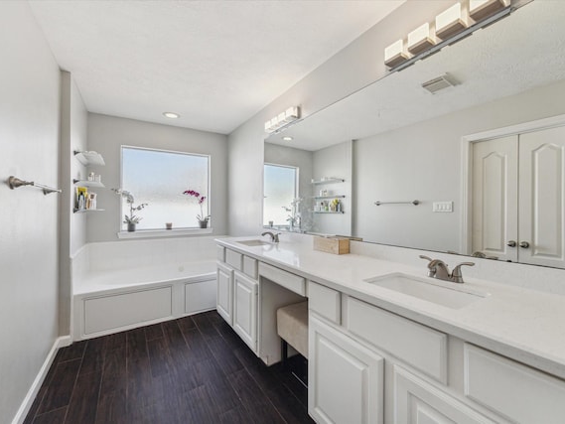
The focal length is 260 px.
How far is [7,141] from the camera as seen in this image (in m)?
1.37

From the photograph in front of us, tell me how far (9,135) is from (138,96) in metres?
1.67

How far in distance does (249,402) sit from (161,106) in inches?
122

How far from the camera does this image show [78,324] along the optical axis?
245cm

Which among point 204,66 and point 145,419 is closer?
point 145,419

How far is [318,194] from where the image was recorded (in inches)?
85.9

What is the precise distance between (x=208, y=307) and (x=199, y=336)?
0.58 m

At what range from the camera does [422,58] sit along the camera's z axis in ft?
4.49

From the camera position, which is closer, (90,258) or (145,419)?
(145,419)

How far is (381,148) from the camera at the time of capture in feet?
5.47

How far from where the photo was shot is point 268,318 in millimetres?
1955

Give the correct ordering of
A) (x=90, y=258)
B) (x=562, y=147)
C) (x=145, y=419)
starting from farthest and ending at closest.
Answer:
1. (x=90, y=258)
2. (x=145, y=419)
3. (x=562, y=147)

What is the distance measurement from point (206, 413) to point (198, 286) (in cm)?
158

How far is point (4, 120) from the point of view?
1.35 metres

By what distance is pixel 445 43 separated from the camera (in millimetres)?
1268

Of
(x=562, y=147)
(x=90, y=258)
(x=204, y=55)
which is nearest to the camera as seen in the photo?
(x=562, y=147)

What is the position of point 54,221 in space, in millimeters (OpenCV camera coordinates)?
(-1875, 82, 2214)

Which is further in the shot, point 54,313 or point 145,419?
point 54,313

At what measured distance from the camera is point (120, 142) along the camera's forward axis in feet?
11.5

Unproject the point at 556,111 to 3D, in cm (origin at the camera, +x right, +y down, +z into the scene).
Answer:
(107, -39, 93)

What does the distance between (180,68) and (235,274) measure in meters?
1.86

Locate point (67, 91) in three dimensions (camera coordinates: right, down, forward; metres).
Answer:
(-1.90, -1.07, 2.38)

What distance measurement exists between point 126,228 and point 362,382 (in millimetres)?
3556
